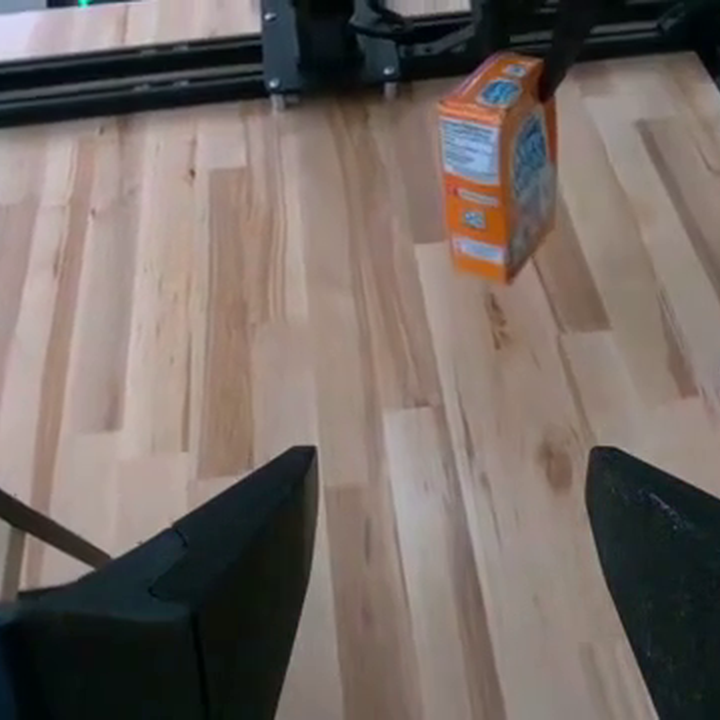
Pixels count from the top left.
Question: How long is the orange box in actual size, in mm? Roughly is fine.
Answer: The overall length of the orange box works out to 130 millimeters.

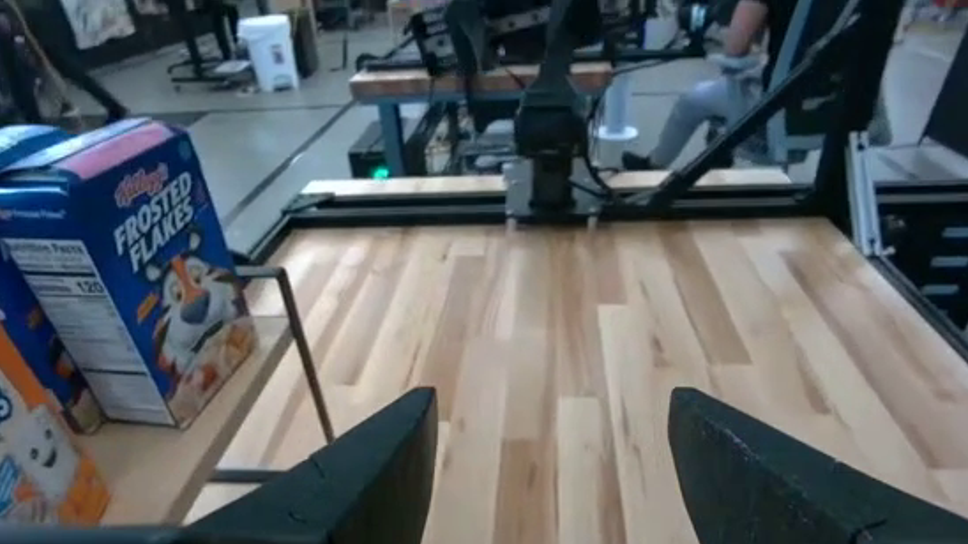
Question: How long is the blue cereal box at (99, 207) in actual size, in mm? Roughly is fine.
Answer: The overall length of the blue cereal box at (99, 207) works out to 127 millimeters.

